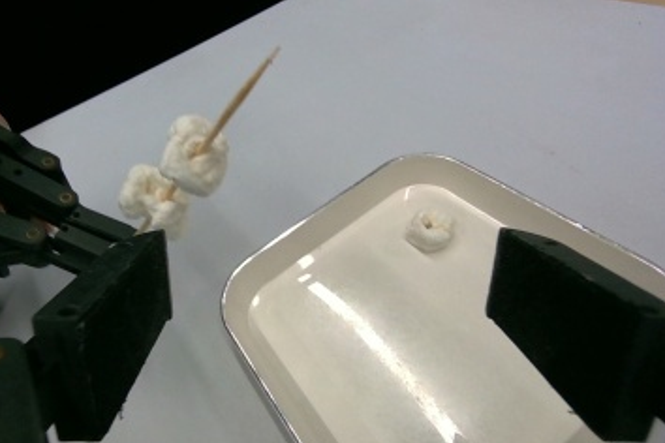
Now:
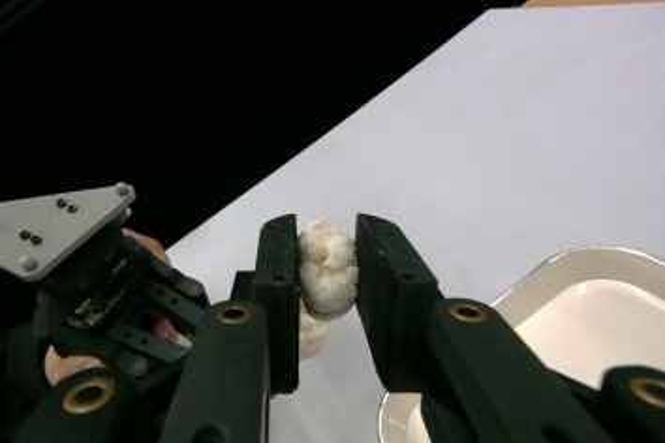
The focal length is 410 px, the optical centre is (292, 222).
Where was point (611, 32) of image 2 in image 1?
out of view
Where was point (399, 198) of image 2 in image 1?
[261, 112]
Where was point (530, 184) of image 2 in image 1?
[379, 110]
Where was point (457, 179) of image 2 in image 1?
[317, 100]
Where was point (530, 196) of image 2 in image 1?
[377, 119]
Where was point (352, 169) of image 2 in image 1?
[217, 83]
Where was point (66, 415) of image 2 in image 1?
on the gripper
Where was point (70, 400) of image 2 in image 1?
on the gripper
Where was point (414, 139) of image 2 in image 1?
[282, 61]
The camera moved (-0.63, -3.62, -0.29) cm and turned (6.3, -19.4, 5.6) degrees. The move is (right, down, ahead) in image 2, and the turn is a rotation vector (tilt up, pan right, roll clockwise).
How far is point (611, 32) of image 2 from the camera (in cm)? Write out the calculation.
Same point in image 1: out of view, so can't triangulate
Depth ≈ 33.7 cm
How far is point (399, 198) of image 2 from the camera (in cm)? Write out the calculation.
Same point in image 1: (261, 112)
Lens distortion: small
Corrected for the turn = (261, 112) rotated by (-6.3, 19.4, -5.6) degrees = (393, 154)
Disparity in y = 154 − 198 = -44 px
Pixels from centre = 154 − 222 = -68 px
Depth = (focal length × move down − pixels from centre × move ahead) / disparity = (410 × (-3.62) − (-68) × (-0.29)) / (-44) = (-1484.2 − 19.72) / (-44) = -1503.92 / (-44) = 34.2 cm
